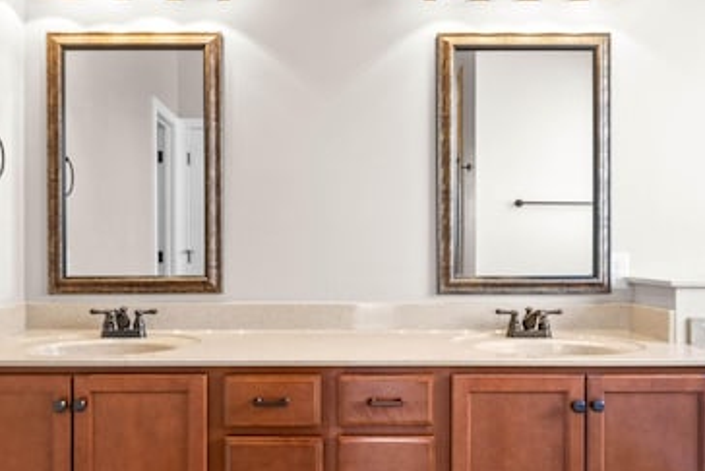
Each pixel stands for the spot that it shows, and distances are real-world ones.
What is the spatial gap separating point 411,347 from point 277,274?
0.59m

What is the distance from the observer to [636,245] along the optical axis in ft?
8.10

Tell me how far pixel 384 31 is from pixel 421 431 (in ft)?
4.40

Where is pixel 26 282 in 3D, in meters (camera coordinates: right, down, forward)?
(-1.13, 0.16, 2.37)

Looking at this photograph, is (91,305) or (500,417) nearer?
(500,417)

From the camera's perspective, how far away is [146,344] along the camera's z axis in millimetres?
2211

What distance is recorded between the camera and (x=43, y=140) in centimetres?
238

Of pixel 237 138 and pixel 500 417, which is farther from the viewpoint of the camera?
pixel 237 138

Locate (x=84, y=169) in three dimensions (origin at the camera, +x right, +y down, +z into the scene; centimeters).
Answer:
(-92, -23, 238)

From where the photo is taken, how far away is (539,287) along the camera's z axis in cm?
244

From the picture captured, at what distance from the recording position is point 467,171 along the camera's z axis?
7.95 ft

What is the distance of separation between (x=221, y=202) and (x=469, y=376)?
1.03m

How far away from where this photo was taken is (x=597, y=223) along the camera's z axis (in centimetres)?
244

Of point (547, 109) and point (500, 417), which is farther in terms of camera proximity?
point (547, 109)

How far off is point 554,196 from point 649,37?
64 cm

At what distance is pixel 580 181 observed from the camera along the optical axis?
2.43 metres

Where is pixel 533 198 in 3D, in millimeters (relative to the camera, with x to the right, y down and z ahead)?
(618, -126, 2434)

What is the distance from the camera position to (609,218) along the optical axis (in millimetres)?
2446

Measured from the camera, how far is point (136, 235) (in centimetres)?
239

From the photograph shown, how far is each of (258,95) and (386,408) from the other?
1.16 meters

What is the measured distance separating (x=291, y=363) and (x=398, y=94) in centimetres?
105
